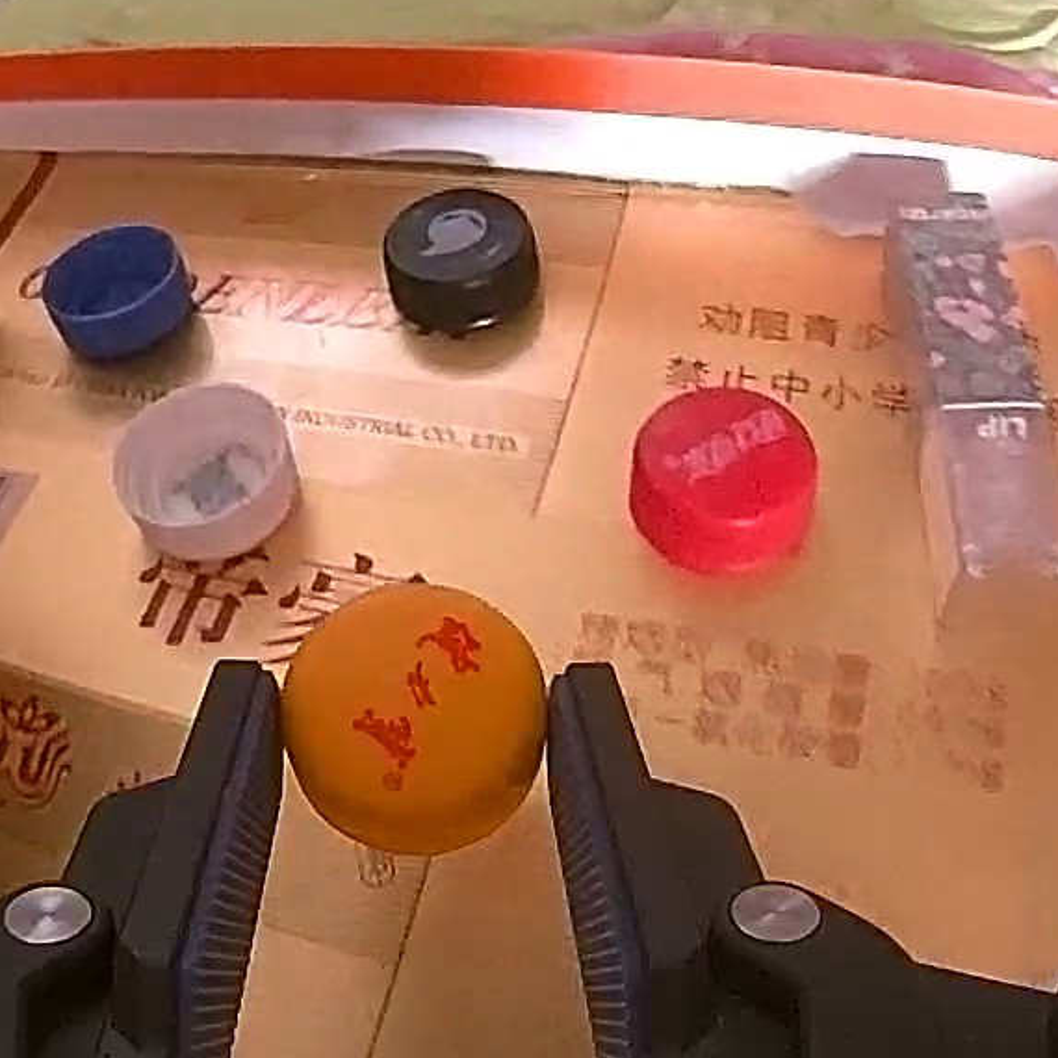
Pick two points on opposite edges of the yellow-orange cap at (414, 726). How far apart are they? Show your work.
Physical size: about 3.1 cm
Opposite edges: (408, 583), (421, 860)
Apparent size = sqrt((421 - 408)^2 + (860 - 583)^2) = 277 px
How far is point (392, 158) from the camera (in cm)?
24.9
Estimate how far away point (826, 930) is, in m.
0.071
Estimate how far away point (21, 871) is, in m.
0.161
